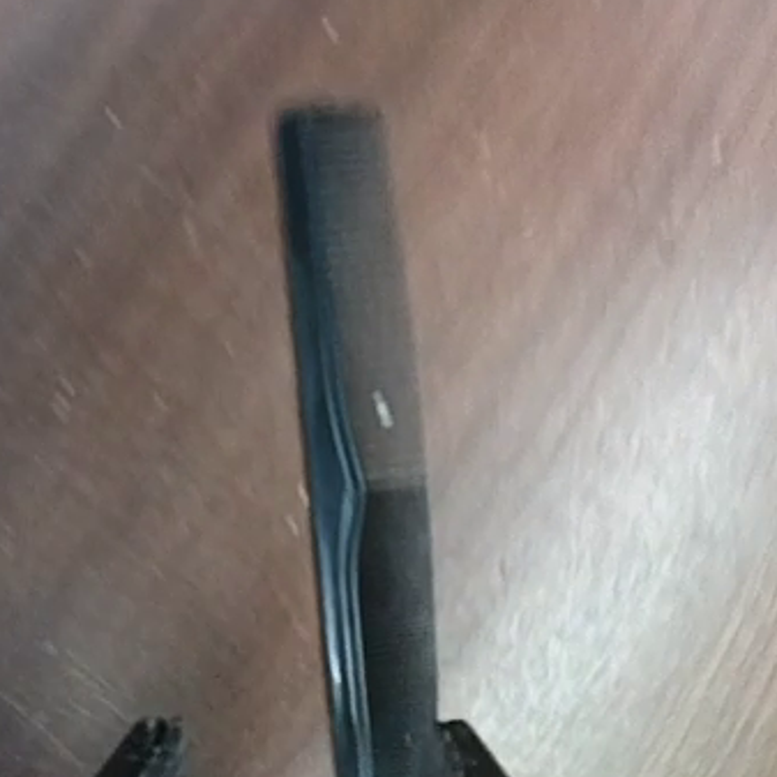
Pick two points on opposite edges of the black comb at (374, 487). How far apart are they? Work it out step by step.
True span ≈ 2.4 cm
Endpoints: (310, 494), (425, 483)
Apparent span = √((425 − 310)² + (494 − 483)²) = 116 px
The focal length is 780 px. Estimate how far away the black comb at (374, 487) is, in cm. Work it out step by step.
Distance = focal length × true span / apparent span = 780 × 2.4 / 116 = 16.1 cm
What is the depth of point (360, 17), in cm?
17.8
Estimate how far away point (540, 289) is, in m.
0.165
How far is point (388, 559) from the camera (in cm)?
15.7
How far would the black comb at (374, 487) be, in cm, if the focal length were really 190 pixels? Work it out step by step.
Distance = focal length × true span / apparent span = 190 × 2.4 / 116 = 3.9 cm
